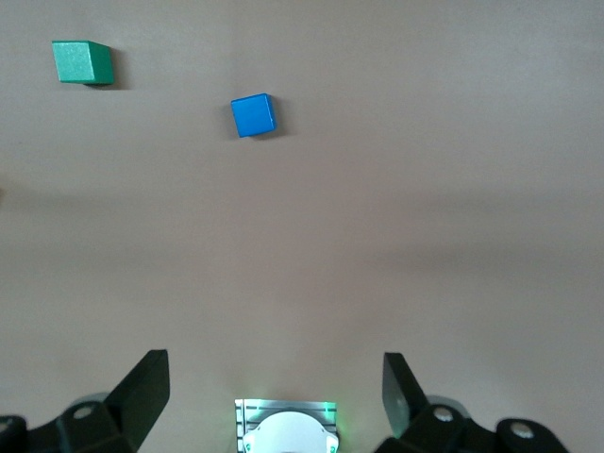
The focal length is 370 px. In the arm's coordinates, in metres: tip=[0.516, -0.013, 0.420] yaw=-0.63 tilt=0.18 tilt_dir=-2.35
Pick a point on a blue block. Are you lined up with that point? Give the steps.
Blue block: pixel (252, 112)
Where the gripper would land: (302, 187)
Offset right in the image ≈ -0.065 m
Offset up in the image ≈ 0.111 m
Image right, in the arm's axes = (cos(yaw), sin(yaw)) = (cos(-0.63), sin(-0.63)) = (0.808, -0.589)
Image up, in the arm's axes = (-sin(yaw), cos(yaw)) = (0.589, 0.808)
Move = offset right × image right + offset up × image up = -0.065 × (0.808, -0.589) + 0.111 × (0.589, 0.808) = (0.013, 0.128) m
Target = tip + move = (0.516, -0.013) + (0.013, 0.128) = (0.529, 0.115) m
Distance to move = √(0.013² + 0.128²) = 0.129 m
Lined up (within 0.02 m)? 0.129 ≥ 0.02, so no
